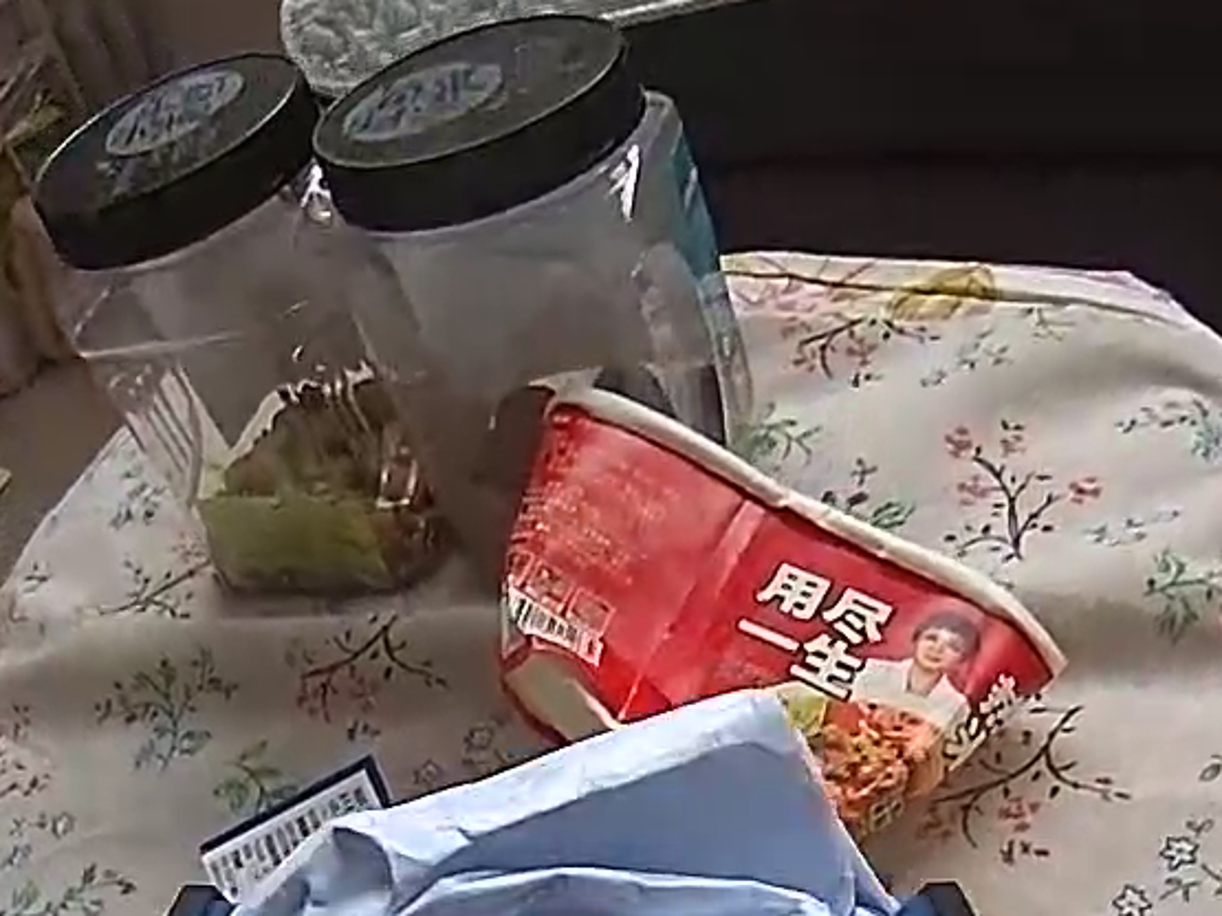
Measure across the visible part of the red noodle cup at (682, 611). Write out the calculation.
True size ~ 12.2 cm
Opposite edges: (513, 527), (965, 752)
Size in pixels = sqrt((965 - 513)**2 + (752 - 527)**2) = 505 px
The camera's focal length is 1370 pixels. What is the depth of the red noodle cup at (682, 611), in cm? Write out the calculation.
Distance from the camera = focal length * true size / size in pixels = 1370 * 12.2 / 505 = 33.1 cm
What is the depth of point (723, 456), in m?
0.352
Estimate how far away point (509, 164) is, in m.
0.330
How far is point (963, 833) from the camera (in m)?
0.327
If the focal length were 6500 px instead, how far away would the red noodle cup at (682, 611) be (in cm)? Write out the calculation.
Distance from the camera = focal length * true size / size in pixels = 6500 * 12.2 / 505 = 157.0 cm
